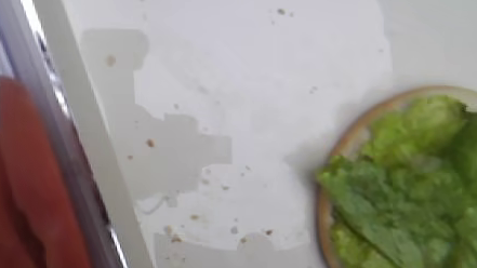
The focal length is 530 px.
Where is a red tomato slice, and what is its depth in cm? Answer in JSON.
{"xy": [39, 191], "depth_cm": 13.5}
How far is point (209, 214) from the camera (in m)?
0.21
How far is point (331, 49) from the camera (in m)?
0.20
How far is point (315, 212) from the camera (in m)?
0.22
